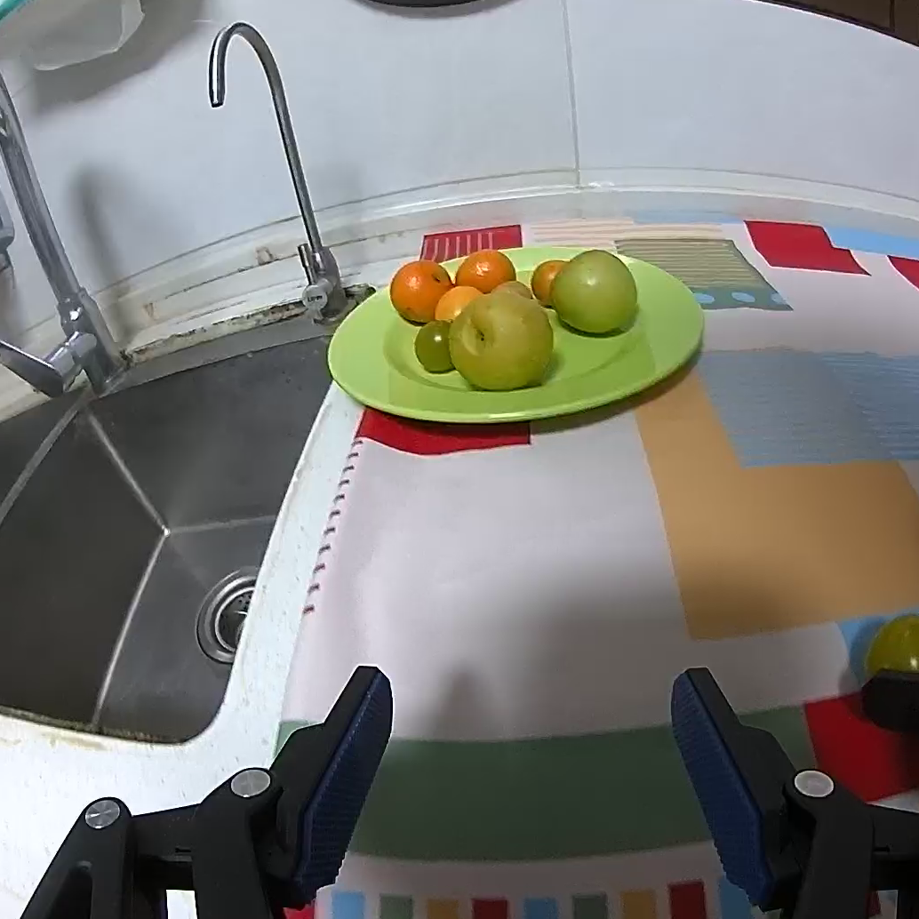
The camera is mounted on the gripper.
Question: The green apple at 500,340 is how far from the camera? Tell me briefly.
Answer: That's 238 millimetres.

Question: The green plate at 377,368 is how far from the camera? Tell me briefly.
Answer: That's 281 millimetres.

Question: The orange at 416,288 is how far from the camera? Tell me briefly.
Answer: That's 307 millimetres.

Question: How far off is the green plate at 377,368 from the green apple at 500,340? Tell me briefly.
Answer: 82 millimetres or so.

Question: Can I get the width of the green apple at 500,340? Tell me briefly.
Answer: Best guess: 49 millimetres.

